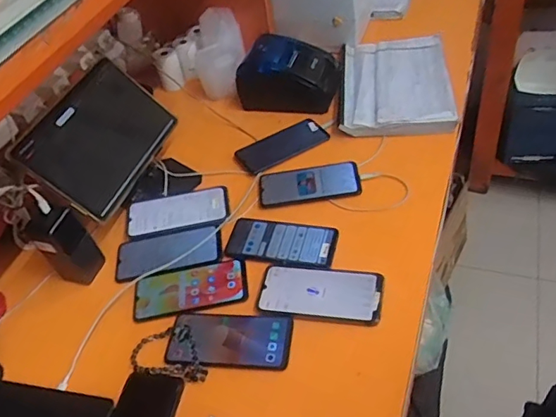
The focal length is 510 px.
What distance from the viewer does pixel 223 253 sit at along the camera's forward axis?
2.564 ft

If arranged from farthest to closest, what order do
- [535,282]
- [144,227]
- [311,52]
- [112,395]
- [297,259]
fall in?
[535,282]
[311,52]
[144,227]
[297,259]
[112,395]

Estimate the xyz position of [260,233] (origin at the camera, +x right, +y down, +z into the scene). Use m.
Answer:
(-0.027, 0.038, 0.785)

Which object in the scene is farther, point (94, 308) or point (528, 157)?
point (528, 157)

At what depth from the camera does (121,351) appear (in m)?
0.696

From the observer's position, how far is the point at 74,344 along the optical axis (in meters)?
0.757

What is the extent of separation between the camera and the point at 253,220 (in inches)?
31.85

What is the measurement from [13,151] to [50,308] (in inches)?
9.15

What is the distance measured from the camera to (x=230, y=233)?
0.798 metres

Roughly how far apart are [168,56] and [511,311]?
49.01 inches

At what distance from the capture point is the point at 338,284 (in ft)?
2.318

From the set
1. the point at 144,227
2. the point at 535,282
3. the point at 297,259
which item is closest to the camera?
the point at 297,259

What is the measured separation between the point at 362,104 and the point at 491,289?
3.113 feet

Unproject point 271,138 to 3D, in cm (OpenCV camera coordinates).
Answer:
(-1.2, -13.4, 97.6)

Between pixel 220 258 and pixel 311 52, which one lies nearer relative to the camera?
pixel 220 258

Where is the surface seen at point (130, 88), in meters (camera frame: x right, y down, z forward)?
(-0.257, -0.210, 0.902)

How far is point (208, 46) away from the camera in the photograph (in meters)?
1.073

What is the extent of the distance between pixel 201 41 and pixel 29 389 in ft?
2.389

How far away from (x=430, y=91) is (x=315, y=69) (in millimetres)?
219

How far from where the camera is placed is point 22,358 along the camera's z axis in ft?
2.410

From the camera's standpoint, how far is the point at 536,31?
147.8 centimetres

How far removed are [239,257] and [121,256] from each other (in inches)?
7.48

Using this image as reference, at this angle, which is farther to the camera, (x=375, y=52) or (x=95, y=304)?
(x=375, y=52)
